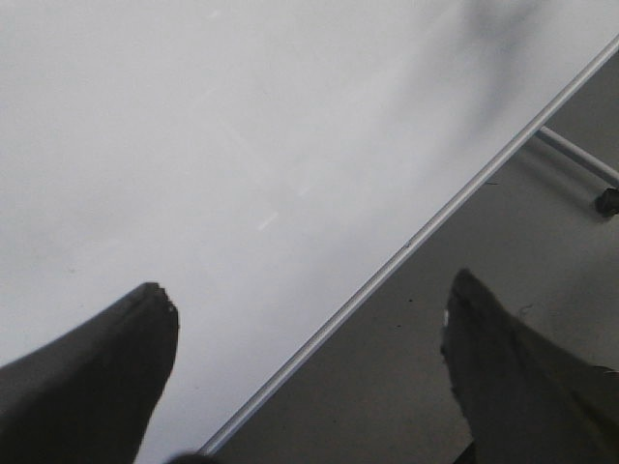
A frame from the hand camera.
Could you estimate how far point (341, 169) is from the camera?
43.2 cm
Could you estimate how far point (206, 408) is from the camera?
44.3 cm
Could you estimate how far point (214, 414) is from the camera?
45.0 cm
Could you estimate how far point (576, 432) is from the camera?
6.8 cm
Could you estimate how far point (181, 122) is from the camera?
34.2 cm
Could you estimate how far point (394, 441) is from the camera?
105.6 cm
